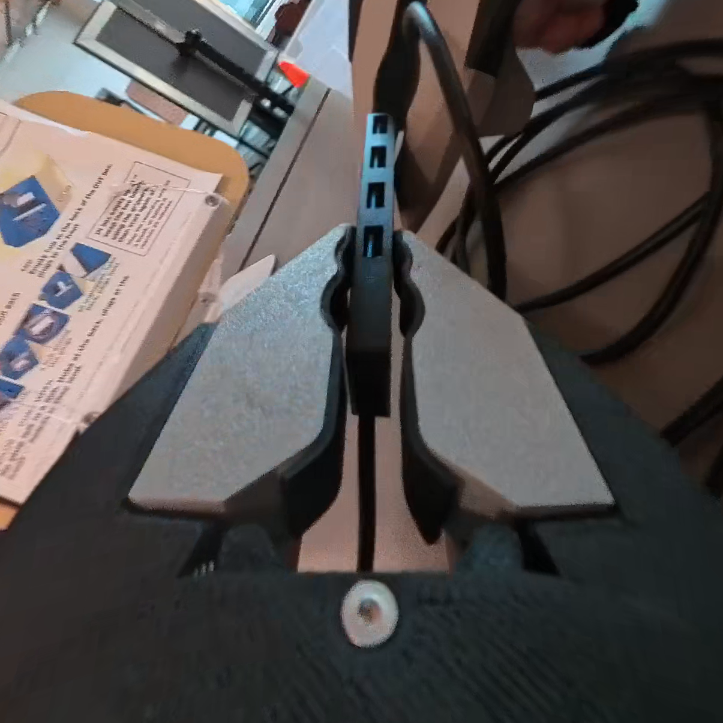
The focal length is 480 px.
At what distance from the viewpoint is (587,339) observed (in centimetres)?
16.6

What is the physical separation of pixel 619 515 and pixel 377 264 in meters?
0.08

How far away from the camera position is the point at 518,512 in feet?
0.22

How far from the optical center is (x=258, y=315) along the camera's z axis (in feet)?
0.32

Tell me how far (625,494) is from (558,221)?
0.514 ft

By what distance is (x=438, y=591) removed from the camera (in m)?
0.06

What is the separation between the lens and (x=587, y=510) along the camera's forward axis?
67mm

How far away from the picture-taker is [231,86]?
0.89 m

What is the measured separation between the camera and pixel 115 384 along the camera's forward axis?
34.8cm

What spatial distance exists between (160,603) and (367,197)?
11.6cm

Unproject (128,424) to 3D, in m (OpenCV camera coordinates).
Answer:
(-0.036, 0.009, 0.079)

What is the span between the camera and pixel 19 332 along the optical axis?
37.0cm

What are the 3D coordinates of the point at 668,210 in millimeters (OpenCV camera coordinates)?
(106, -52, 156)

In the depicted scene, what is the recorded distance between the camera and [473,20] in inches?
5.29

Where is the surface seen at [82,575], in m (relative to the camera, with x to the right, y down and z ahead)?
(-0.032, 0.024, 0.063)
